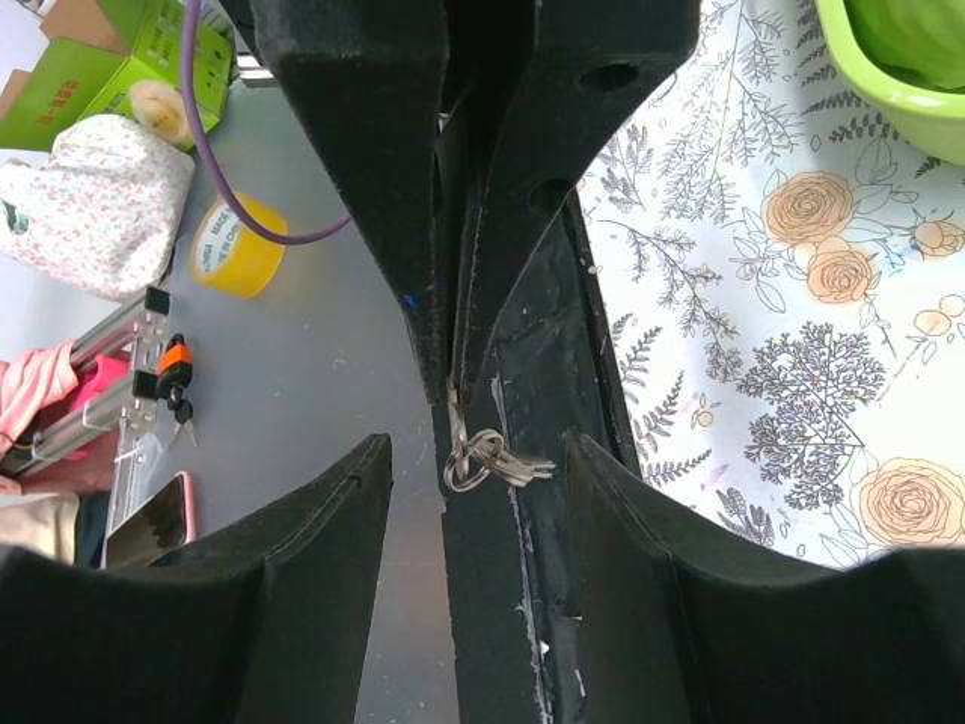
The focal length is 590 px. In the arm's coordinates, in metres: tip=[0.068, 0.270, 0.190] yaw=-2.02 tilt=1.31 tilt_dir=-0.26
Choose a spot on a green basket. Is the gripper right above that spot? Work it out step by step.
Green basket: pixel (929, 116)
Spot straight below the gripper: (496, 451)
Error right in the image ≈ 0.120 m
Error up in the image ≈ 0.119 m
Image right, in the arm's axes = (cos(yaw), sin(yaw)) = (cos(-2.02), sin(-2.02)) = (-0.434, -0.901)
Image up, in the arm's axes = (-sin(yaw), cos(yaw)) = (0.901, -0.434)
Move = error right * image right + error up * image up = 0.120 * (-0.434, -0.901) + 0.119 * (0.901, -0.434) = (0.055, -0.160) m
New position = tip + move = (0.068, 0.270) + (0.055, -0.160) = (0.123, 0.110) m
Length of the move = sqrt(0.055^2 + (-0.160)^2) = 0.169 m
Lined up (within 0.02 m)? 0.169 >= 0.02, so no
